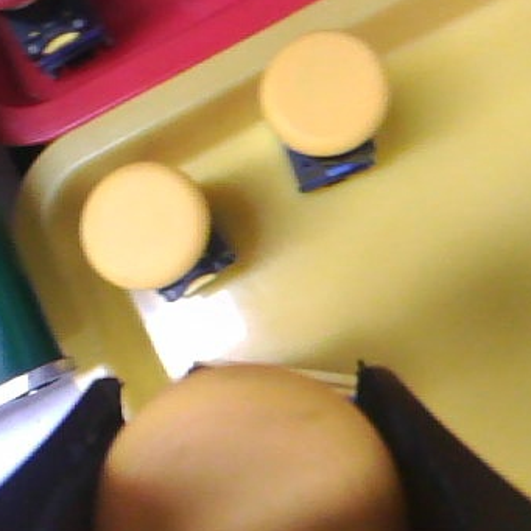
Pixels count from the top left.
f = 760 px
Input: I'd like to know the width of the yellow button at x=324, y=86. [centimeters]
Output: About 4cm
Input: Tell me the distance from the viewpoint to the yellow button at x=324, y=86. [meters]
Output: About 0.22m
